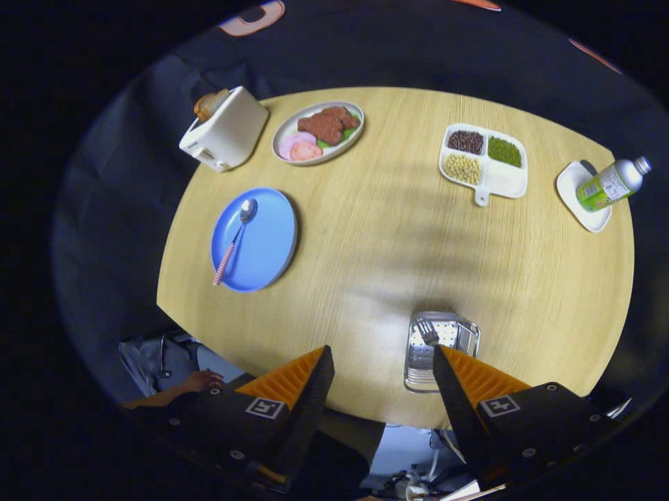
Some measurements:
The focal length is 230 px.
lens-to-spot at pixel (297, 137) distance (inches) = 17.0
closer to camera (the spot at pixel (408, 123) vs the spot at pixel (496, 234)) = spot at pixel (496, 234)
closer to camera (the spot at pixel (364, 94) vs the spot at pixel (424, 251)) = spot at pixel (424, 251)
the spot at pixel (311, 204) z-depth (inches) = 15.3
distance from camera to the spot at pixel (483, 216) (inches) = 11.1
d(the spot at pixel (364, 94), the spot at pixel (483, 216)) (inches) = 17.2
